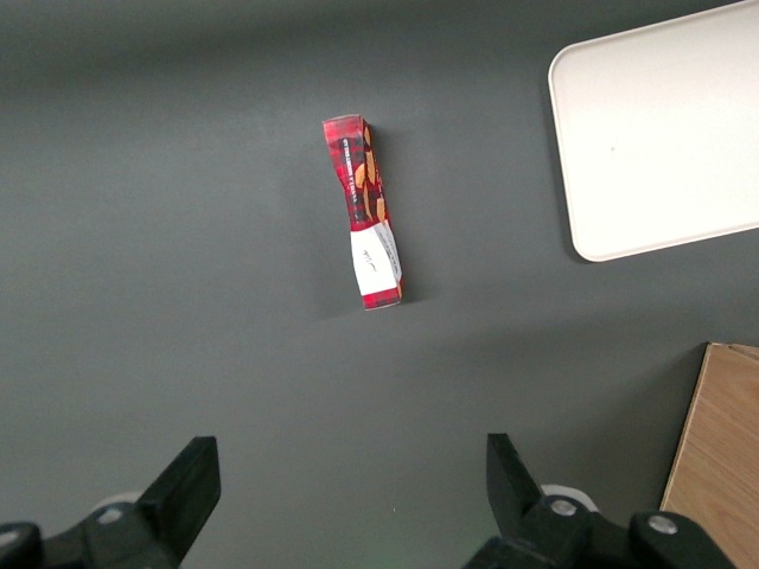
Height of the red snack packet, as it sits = 0.109 m
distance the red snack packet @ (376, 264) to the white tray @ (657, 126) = 0.390 m
